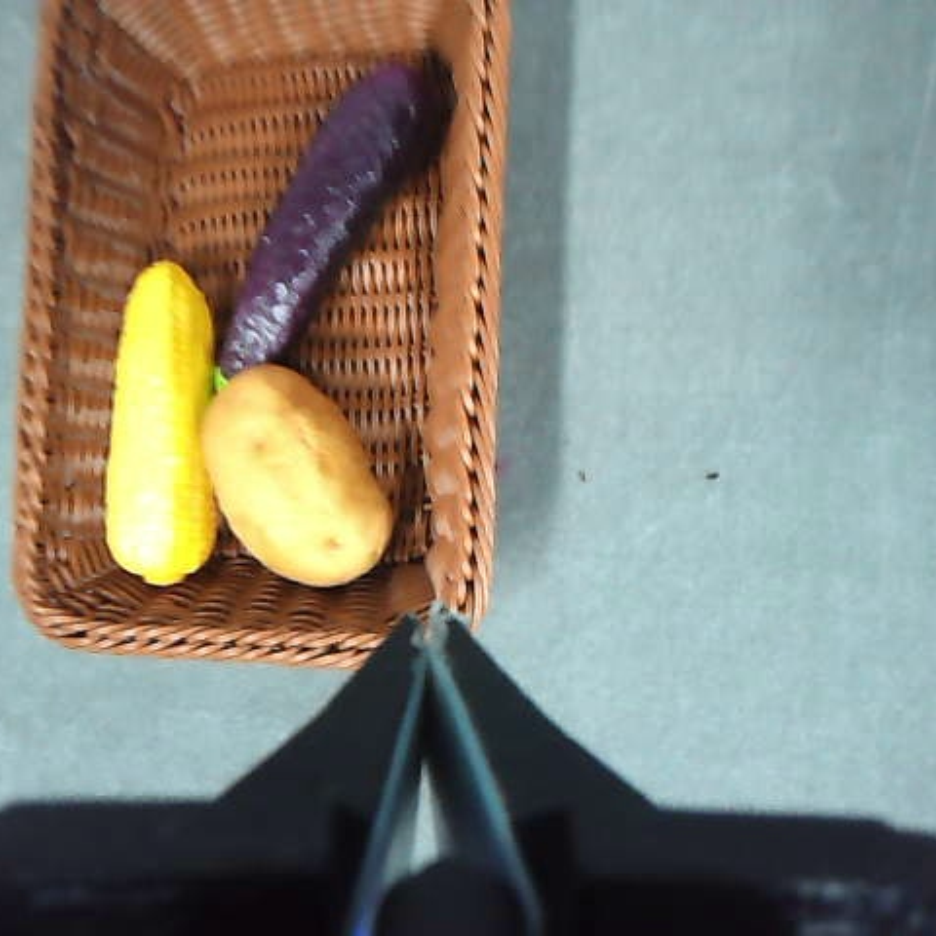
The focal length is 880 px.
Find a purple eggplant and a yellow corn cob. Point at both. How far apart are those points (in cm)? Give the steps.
Purple eggplant: pixel (326, 203), depth ≈ 34.5 cm
Yellow corn cob: pixel (164, 420), depth ≈ 34.9 cm
Offset in the image plane ≈ 10.7 cm
Depth offset = 34.9 − 34.5 = 0.4 cm
Total distance = √(offset in the image plane² + depth offset²) = √(10.7² + 0.4²) = 10.7 cm
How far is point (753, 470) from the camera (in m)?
0.363
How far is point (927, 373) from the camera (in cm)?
35.2
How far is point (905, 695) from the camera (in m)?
0.351
